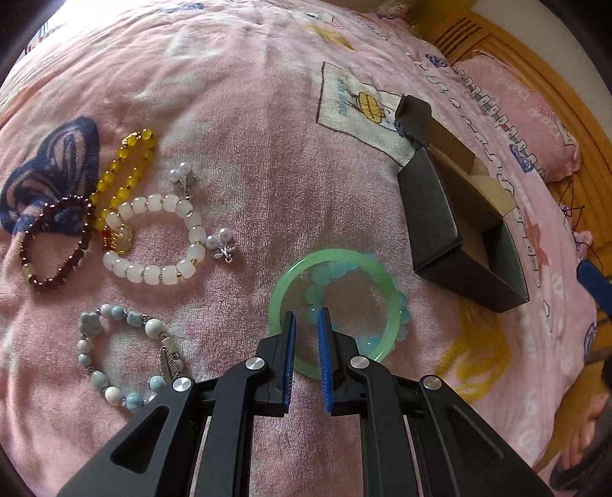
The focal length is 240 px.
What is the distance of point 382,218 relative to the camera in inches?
6.16

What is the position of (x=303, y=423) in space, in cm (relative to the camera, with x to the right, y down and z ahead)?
(0.0, 8.4, 10.3)

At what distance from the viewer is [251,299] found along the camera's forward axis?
0.121 metres

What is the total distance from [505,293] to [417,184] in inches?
4.63

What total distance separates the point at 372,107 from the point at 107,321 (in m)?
0.311

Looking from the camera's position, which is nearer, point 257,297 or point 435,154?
point 257,297

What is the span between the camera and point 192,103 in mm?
136

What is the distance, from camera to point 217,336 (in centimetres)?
10.9

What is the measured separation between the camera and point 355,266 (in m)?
0.138

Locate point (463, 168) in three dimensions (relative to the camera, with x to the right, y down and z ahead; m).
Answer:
(0.226, -0.134, 0.258)

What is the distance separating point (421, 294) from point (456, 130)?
352mm

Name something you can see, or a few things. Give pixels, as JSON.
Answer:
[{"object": "green bangle", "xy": [298, 264]}, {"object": "white bead bracelet", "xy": [191, 218]}, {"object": "light blue bead bracelet", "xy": [317, 291]}, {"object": "pink pillow", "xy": [516, 115]}]

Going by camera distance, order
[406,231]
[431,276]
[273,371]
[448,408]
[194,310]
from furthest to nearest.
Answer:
[406,231] → [431,276] → [194,310] → [273,371] → [448,408]

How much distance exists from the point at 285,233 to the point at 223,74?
16.7cm

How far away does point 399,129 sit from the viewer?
0.218m

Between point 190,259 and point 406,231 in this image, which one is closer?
point 190,259

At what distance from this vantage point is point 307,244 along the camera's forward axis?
0.447 ft

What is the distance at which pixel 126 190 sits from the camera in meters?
0.112
